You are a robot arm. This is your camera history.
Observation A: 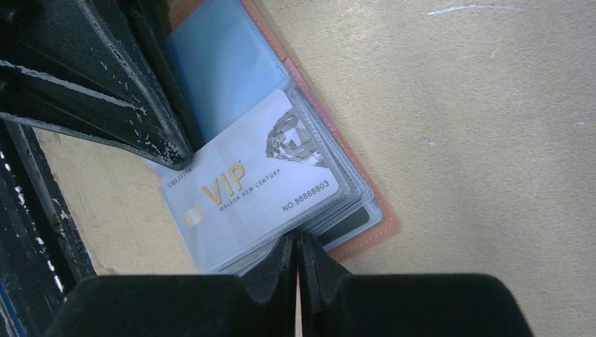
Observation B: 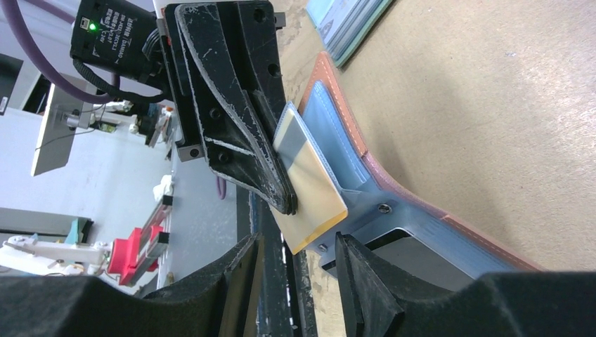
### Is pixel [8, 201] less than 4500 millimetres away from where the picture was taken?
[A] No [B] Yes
[B]

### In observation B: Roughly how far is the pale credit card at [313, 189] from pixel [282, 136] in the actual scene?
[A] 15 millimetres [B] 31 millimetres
[B]

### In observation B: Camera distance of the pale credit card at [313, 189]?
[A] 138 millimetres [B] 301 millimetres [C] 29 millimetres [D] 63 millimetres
[A]

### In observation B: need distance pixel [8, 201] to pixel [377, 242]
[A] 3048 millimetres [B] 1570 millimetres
[A]

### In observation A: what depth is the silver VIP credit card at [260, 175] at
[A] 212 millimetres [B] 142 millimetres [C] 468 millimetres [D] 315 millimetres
[B]

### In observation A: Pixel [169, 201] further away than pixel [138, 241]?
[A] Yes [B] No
[B]

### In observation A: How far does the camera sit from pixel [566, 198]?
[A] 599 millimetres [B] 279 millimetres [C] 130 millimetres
[C]

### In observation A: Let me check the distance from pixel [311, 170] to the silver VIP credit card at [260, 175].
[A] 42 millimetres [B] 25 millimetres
[B]

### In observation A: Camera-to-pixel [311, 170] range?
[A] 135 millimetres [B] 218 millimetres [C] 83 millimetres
[A]

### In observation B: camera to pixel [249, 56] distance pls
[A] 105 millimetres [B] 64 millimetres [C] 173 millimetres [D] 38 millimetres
[C]

